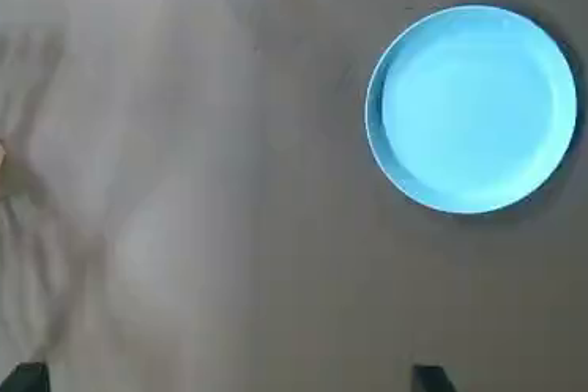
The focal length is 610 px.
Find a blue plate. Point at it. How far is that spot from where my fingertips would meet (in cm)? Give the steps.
Where the fingertips would meet: pixel (235, 370), depth ≈ 15.6 cm
Blue plate: pixel (472, 103), depth ≈ 55.8 cm
Forward = object depth − fingertip depth = 55.8 − 15.6 = 40.2 cm
Right of the fingertips ≈ 19.5 cm
Down from the fingertips ≈ -10.4 cm
Total distance = √(forward² + right² + down²) = √(40.2² + 19.5² + (-10.4)²) = 45.9 cm
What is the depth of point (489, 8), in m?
0.53
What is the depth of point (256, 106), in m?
0.57
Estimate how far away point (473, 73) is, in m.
0.55
